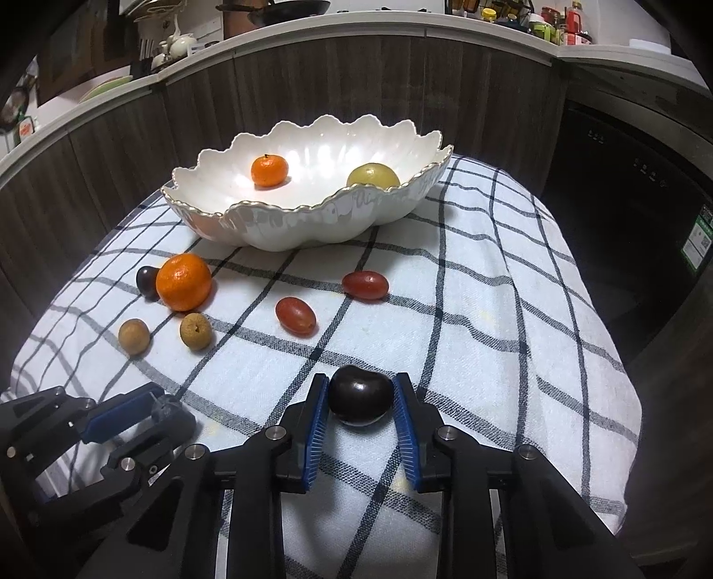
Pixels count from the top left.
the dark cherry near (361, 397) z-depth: 10.8 cm
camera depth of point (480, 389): 12.8 cm
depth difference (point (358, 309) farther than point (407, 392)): 6.9 cm
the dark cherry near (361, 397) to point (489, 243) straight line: 16.8 cm
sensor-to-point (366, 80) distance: 57.4 cm
